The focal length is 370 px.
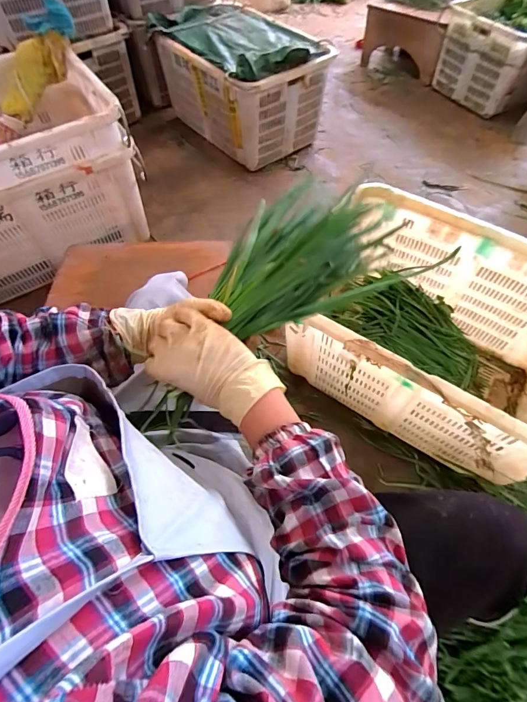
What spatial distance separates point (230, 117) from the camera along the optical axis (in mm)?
1267

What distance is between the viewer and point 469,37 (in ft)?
4.57

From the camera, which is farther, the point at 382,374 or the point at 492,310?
the point at 492,310

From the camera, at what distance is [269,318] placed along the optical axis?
423 mm

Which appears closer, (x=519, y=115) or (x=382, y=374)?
(x=382, y=374)

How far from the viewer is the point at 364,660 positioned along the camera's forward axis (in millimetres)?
207

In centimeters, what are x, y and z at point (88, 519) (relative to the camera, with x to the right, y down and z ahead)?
(-10.6, 10.2, 23.8)

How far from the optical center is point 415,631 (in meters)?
0.24

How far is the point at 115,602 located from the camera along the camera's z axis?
0.20 meters

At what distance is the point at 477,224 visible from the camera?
81.1 cm

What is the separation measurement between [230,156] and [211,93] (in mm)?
220

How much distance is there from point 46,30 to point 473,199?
4.673ft

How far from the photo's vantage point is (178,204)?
1329 millimetres

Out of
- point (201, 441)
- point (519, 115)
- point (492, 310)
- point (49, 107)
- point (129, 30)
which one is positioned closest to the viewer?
point (201, 441)

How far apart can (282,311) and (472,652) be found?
2.217ft

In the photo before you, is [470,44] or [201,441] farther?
[470,44]

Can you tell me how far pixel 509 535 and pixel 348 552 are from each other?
23.8 centimetres

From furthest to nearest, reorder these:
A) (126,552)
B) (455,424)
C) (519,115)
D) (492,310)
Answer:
1. (519,115)
2. (492,310)
3. (455,424)
4. (126,552)

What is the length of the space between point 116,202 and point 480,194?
1.28m

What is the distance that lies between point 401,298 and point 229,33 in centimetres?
116.3

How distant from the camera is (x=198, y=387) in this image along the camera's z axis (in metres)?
0.38

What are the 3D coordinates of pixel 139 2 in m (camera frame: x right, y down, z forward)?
(-0.434, -1.235, 1.267)

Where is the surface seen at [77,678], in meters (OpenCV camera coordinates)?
(-0.069, 0.122, 0.148)
